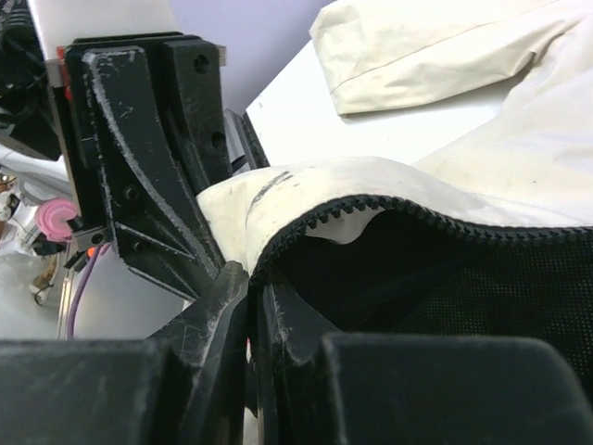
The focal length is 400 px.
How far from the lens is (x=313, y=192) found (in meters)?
0.12

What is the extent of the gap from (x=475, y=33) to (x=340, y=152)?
0.591 feet

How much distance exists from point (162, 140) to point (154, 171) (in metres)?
0.01

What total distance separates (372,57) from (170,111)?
0.41 metres

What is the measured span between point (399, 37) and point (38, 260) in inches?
102.97

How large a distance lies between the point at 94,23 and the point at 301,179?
109 millimetres

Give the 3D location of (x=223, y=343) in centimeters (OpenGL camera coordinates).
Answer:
(-1.4, -2.3, -7.7)

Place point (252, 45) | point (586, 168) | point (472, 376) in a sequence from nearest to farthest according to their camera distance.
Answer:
point (472, 376)
point (586, 168)
point (252, 45)

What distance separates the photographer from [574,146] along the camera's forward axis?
0.28 metres

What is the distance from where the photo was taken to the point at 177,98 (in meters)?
0.16

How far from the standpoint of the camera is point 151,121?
6.09 inches

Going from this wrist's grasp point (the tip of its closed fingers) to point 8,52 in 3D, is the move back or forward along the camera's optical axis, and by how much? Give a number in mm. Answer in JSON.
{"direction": "forward", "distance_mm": 36}

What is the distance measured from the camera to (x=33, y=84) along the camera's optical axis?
20.3cm

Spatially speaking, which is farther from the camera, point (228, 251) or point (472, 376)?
point (228, 251)

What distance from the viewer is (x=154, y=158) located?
0.508 ft

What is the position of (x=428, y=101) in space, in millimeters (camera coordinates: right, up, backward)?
(135, 125, -426)

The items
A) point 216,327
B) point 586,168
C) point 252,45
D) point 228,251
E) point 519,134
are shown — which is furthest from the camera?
point 252,45

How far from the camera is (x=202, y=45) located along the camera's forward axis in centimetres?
16.4

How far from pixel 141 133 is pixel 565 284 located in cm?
22.0

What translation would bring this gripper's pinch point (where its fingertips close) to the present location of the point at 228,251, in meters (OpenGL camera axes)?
(-0.010, 0.007, -0.006)

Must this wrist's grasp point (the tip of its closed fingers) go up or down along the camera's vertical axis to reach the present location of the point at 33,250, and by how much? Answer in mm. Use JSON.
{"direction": "down", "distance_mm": 85}

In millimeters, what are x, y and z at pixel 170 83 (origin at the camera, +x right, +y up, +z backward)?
(-52, 58, -163)

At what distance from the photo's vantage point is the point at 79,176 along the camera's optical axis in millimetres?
177

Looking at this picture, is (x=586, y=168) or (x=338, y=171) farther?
(x=586, y=168)

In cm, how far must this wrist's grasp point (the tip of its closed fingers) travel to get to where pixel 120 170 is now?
7.5

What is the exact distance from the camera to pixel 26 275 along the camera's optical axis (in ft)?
7.76
